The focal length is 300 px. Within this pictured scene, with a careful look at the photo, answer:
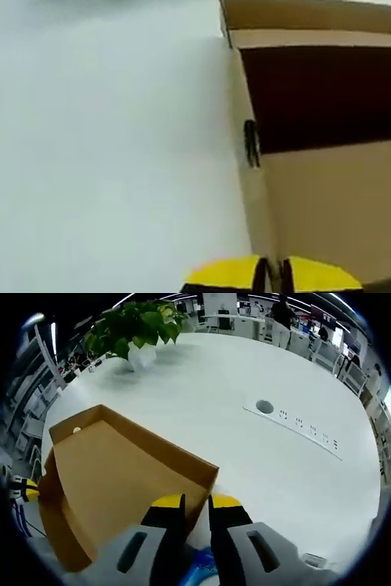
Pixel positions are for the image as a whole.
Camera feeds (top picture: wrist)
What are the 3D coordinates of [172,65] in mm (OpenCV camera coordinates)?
(-28, -89, 326)

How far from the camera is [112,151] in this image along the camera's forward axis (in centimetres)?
26.5

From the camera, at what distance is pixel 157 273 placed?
201mm

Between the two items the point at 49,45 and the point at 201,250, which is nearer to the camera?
the point at 201,250

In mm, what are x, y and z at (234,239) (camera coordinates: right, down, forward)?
(25, 67, 209)

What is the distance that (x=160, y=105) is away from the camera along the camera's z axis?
0.959 ft

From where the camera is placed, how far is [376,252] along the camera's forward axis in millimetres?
180

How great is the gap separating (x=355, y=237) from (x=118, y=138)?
21.6 cm

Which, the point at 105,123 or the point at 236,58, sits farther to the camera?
the point at 105,123

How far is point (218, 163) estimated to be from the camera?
0.25 meters

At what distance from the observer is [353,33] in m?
0.31

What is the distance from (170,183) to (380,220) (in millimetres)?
166

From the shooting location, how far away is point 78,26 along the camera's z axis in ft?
1.32

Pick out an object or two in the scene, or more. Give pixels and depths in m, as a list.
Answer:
- white table [19, 132]: 0.293 m

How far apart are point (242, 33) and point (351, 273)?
10.30 inches

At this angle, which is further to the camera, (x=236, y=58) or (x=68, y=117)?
(x=68, y=117)

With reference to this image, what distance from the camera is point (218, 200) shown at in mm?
228

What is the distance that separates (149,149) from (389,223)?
0.21m
